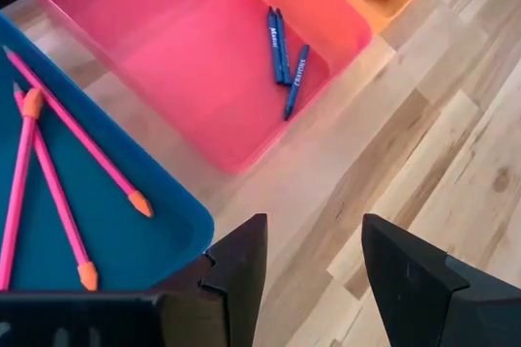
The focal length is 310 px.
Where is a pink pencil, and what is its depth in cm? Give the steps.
Pixel: (137, 200)
Opposite edges: (4, 50), (151, 215)
Apparent span = √((151 - 4)² + (215 - 50)²) = 221 px
True span ≈ 18.3 cm
Depth = focal length × true span / apparent span = 310 × 18.3 / 221 = 25.7 cm
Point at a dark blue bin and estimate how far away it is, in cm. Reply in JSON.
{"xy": [139, 246], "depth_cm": 25.4}
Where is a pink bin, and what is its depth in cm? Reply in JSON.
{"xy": [183, 46], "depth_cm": 29.9}
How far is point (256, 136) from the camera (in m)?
0.301
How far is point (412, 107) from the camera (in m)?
0.357
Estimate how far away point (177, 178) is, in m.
0.274
